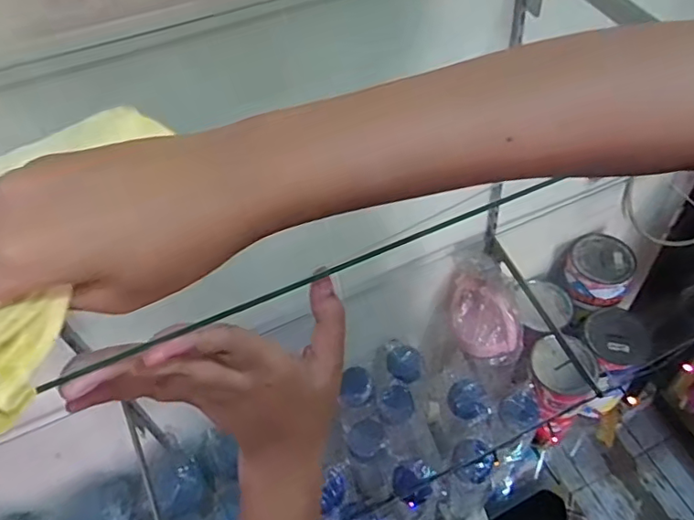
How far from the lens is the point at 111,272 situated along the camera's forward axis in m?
0.204

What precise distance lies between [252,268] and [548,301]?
0.532m

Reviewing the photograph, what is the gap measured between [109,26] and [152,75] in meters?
0.043

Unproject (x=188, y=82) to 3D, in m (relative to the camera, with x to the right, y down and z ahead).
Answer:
(-0.120, -0.137, 0.426)

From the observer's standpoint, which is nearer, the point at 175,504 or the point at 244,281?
the point at 244,281

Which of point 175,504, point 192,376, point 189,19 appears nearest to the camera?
point 192,376

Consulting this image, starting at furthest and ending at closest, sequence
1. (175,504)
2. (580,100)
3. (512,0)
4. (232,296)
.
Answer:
1. (175,504)
2. (232,296)
3. (512,0)
4. (580,100)

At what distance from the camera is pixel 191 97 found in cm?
43.3

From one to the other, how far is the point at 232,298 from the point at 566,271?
1.806 feet

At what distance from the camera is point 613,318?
84.3 cm

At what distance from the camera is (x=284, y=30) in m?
0.423

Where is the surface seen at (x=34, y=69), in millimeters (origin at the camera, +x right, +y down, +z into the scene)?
(-215, -132, 393)

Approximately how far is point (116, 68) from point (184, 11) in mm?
65

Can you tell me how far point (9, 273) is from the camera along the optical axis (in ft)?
0.631

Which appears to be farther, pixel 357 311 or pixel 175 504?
pixel 357 311

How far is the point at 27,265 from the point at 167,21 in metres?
0.265

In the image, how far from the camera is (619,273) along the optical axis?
826 mm

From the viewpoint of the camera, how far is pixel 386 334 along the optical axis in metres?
0.887

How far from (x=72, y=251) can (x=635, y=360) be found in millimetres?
830

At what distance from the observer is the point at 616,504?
1.374m

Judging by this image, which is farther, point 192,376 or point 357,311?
point 357,311

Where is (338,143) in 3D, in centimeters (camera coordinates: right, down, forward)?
(-0.3, -4.2, 19.5)

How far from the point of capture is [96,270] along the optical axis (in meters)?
0.202
